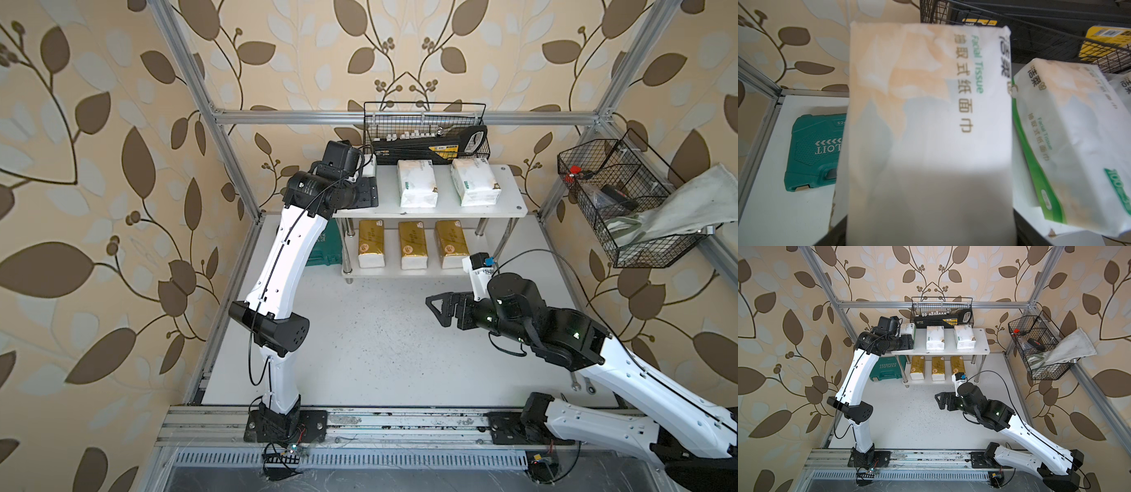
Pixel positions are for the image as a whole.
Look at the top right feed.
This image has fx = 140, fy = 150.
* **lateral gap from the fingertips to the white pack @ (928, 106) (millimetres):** 2 left
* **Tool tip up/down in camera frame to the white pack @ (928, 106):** up
